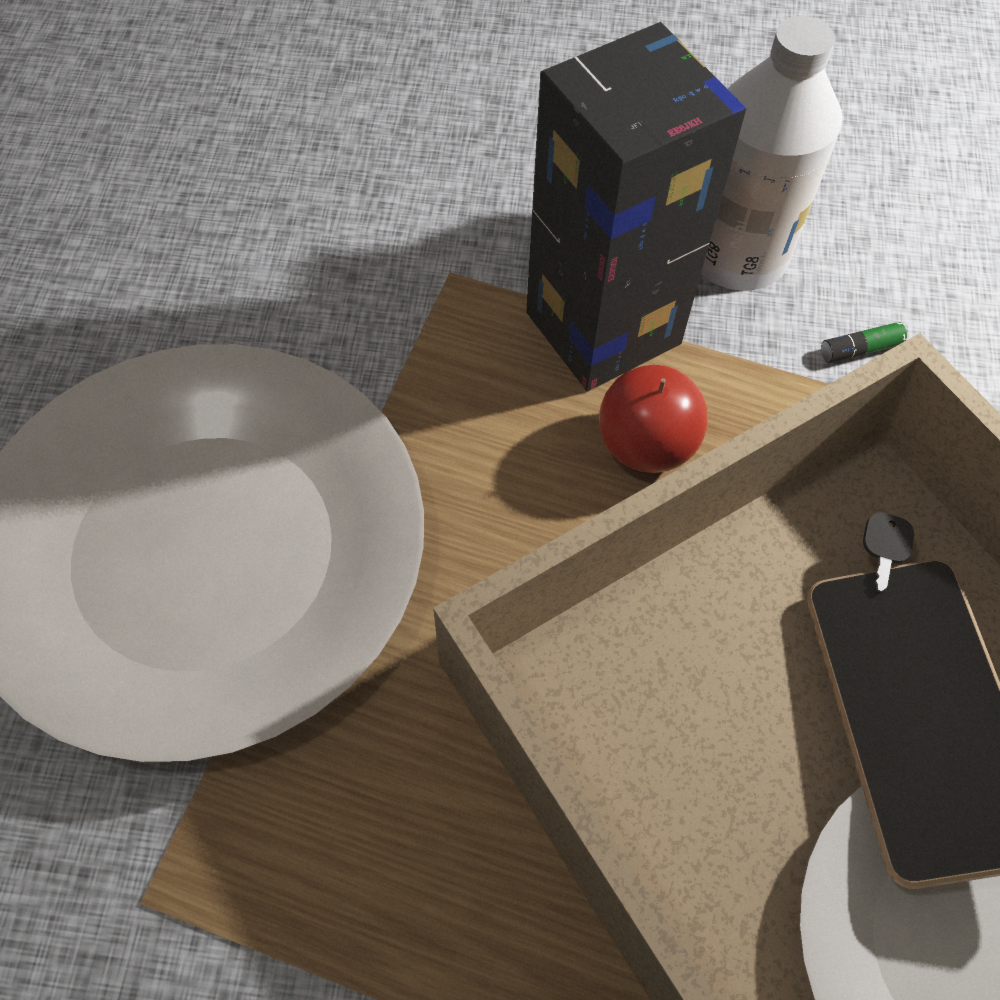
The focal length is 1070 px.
### Tell me the distance between the camera and the box at pixel (625, 199).
(A) 0.819 m
(B) 0.500 m
(C) 0.306 m
B

### Between the box at pixel (625, 199) and the battery at pixel (863, 342), how far is it?
(A) 0.220 m
(B) 0.428 m
(C) 0.113 m
A

### How far away does the bottle at pixel (775, 157) sit from the point where this was shot?
(A) 1.589 m
(B) 0.960 m
(C) 0.580 m
(D) 2.630 m
C

